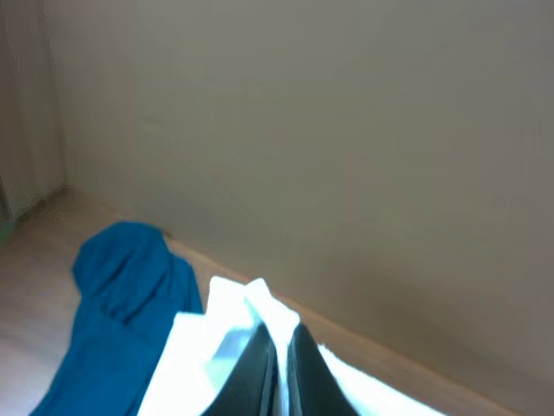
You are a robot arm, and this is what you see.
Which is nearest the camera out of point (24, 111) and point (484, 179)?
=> point (484, 179)
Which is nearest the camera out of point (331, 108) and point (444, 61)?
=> point (444, 61)
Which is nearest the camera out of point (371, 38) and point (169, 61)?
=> point (371, 38)
